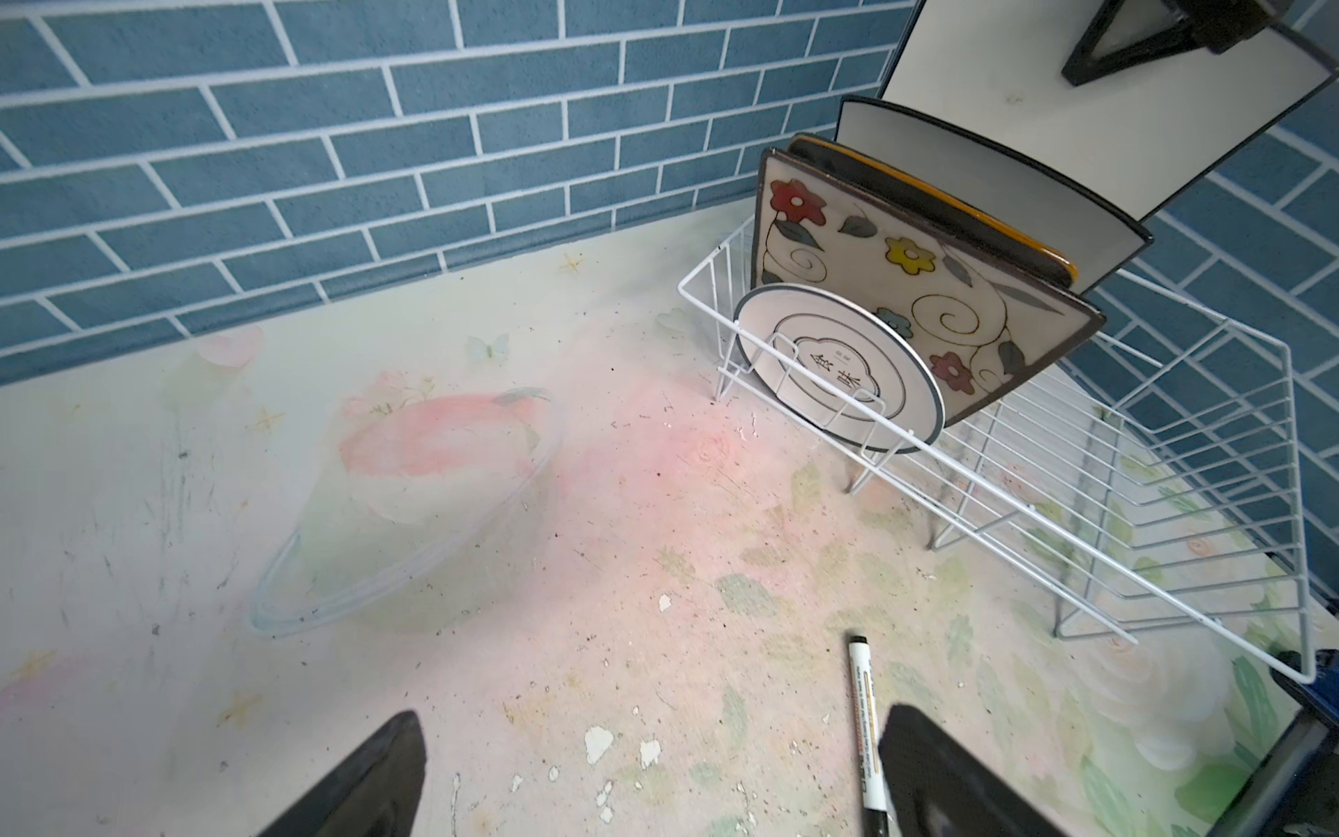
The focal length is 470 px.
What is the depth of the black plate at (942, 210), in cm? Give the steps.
Actual size ~ 18.6 cm
Edge pixels: (796, 137), (1076, 278)
Apparent size = sqrt((1076 - 796)**2 + (278 - 137)**2) = 313 px
Distance = focal length * actual size / apparent size = 470 * 18.6 / 313 = 27.9 cm
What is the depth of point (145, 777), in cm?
28.3
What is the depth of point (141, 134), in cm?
34.7
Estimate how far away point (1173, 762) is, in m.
0.351
